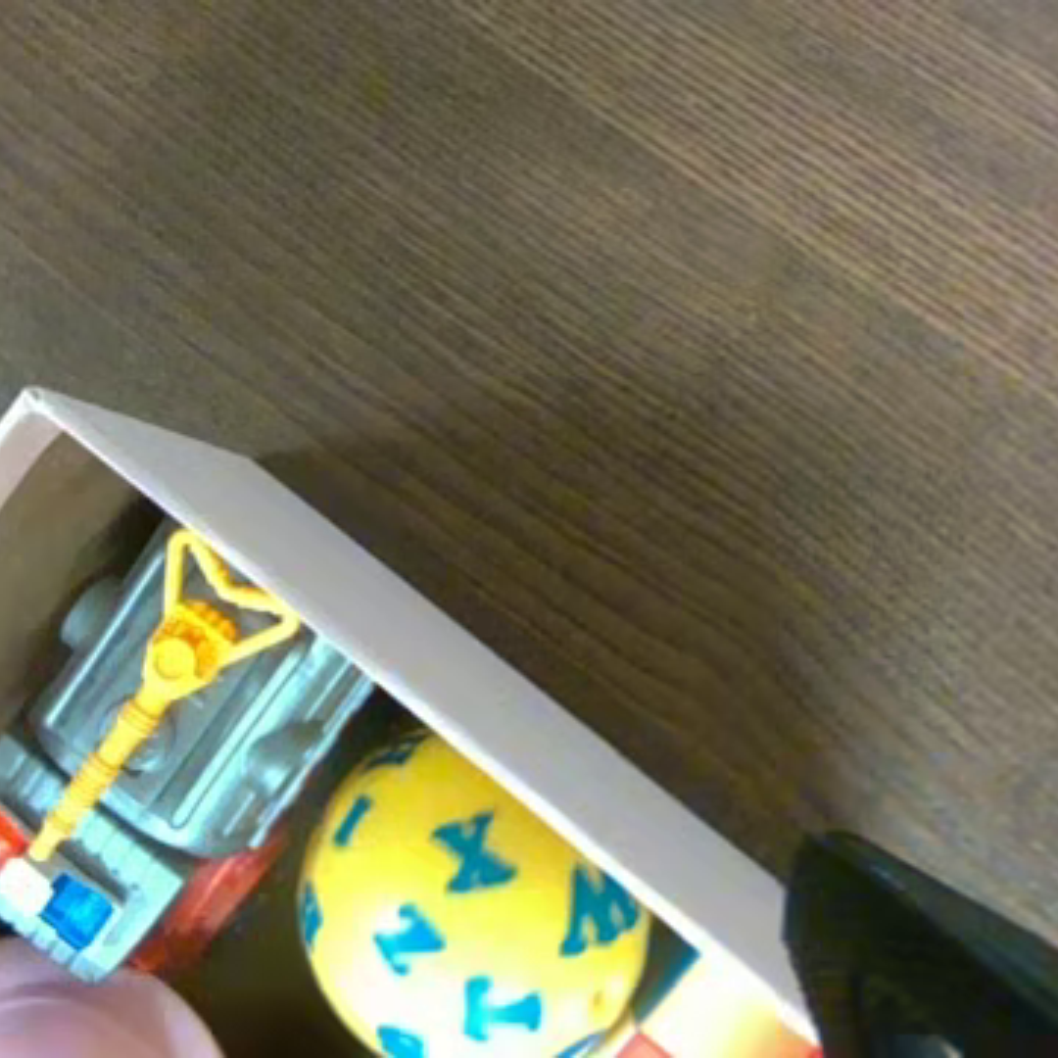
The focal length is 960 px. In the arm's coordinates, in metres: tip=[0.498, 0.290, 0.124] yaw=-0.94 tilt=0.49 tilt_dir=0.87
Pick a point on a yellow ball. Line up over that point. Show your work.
Yellow ball: at (474, 938)
Spot straight below the gripper: (444, 743)
Error right in the image: about 0.005 m
Error up in the image: about -0.029 m
Image right, in the arm's axes = (cos(yaw), sin(yaw)) = (cos(-0.94), sin(-0.94)) = (0.590, -0.808)
Image up, in the arm's axes = (-sin(yaw), cos(yaw)) = (0.808, 0.590)
Move = error right * image right + error up * image up = 0.005 * (0.590, -0.808) + (-0.029) * (0.808, 0.590) = (-0.020, -0.021) m
New position = tip + move = (0.498, 0.290) + (-0.020, -0.021) = (0.478, 0.269) m
Distance to move = sqrt((-0.020)^2 + (-0.021)^2) = 0.029 m
Lined up before the move (within 0.02 m)? 0.029 >= 0.02, so no
